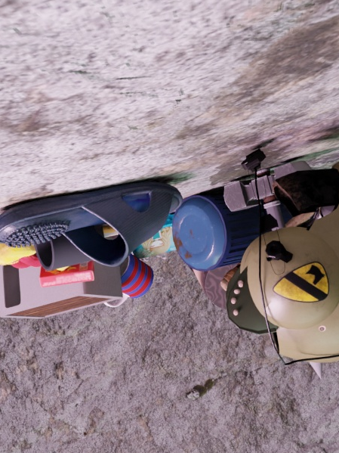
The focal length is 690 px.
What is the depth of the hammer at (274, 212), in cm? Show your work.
Edge pixels: (293, 161), (246, 330)
Real size across the line of sight ~ 26.5 cm
Size in the image = sqrt((293 - 246)**2 + (330 - 161)**2) = 175 px
Depth = focal length * real size / size in the image = 690 * 26.5 / 175 = 104.5 cm
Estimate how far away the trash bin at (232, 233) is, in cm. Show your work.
Edge pixels: (175, 247), (289, 214)
Real size across the line of sight ~ 21.0 cm
Size in the image = sqrt((289 - 175)**2 + (247 - 214)**2) = 119 px
Depth = focal length * real size / size in the image = 690 * 21.0 / 119 = 121.8 cm
